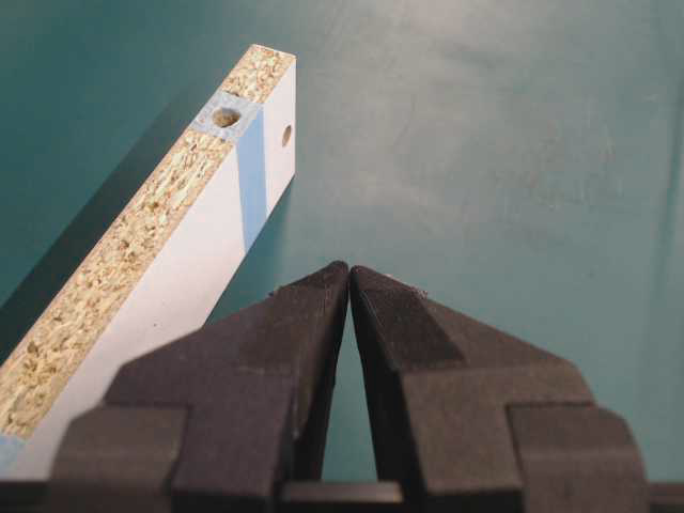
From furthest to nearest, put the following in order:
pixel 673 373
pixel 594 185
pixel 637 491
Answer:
1. pixel 594 185
2. pixel 673 373
3. pixel 637 491

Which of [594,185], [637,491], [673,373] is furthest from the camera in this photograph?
[594,185]

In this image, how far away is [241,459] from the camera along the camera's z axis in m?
0.07

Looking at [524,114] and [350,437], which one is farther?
[524,114]

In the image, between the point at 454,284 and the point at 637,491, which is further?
the point at 454,284

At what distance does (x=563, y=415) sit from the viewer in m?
0.07

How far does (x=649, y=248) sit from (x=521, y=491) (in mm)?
157

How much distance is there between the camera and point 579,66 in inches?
9.58

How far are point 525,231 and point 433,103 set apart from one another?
57 millimetres

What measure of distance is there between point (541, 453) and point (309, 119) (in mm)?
169

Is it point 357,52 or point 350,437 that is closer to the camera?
point 350,437

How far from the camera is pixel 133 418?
0.07m

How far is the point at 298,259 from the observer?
190 millimetres

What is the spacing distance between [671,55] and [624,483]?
0.23 metres

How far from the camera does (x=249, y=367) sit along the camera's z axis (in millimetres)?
79

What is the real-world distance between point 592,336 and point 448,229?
49 mm

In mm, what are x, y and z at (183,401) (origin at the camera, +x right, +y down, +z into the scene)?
(-16, 16, 74)

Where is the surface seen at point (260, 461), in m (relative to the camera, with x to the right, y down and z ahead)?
(-0.007, 0.020, 0.066)

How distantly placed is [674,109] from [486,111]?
2.61 inches

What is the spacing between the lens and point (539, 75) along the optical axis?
0.785 ft

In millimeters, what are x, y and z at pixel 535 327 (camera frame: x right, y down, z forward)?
(55, 20, 181)

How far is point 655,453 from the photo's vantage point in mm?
161

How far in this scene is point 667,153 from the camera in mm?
219
